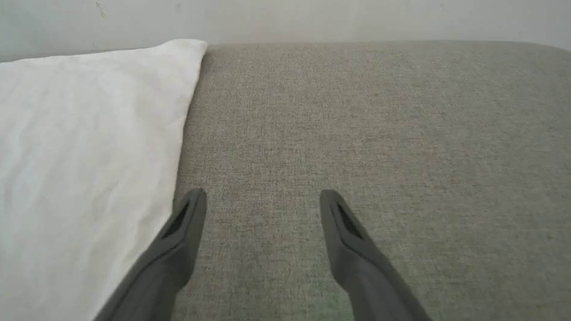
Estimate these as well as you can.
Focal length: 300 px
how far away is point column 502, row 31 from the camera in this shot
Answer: about 40.2 centimetres
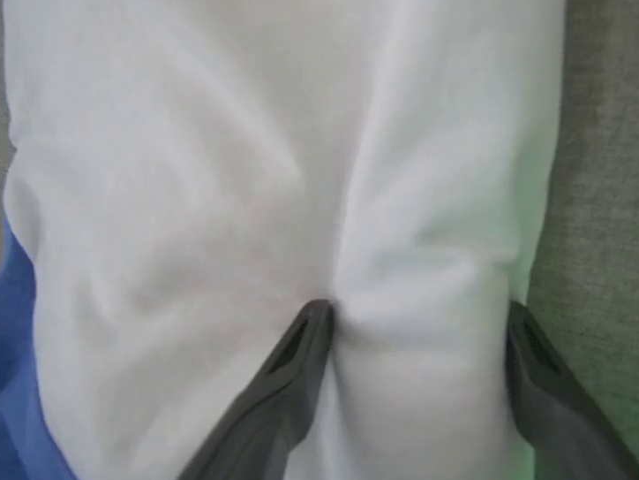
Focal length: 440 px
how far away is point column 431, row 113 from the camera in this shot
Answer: about 8.5 centimetres
